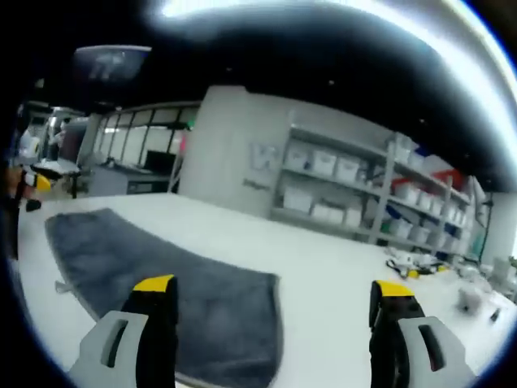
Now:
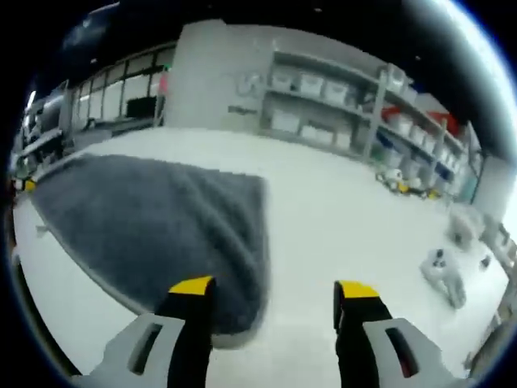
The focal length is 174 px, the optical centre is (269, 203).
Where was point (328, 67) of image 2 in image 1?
[339, 143]
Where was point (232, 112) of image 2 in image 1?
[245, 186]
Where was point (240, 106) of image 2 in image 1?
[254, 180]
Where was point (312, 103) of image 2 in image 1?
[324, 182]
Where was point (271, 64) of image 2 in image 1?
[287, 140]
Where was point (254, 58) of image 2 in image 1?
[270, 132]
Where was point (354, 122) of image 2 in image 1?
[364, 197]
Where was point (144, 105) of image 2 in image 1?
[162, 160]
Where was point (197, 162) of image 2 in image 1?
[213, 259]
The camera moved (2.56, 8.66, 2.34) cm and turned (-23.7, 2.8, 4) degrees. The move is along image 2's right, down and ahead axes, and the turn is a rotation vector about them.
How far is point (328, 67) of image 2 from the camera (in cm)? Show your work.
Same point in image 1: (339, 143)
Lens distortion: too large to triangulate
Depth by eye ≈ 170.7 cm
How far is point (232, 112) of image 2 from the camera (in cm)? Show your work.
Same point in image 1: (245, 186)
Lens distortion: too large to triangulate
Depth by eye ≈ 243.3 cm
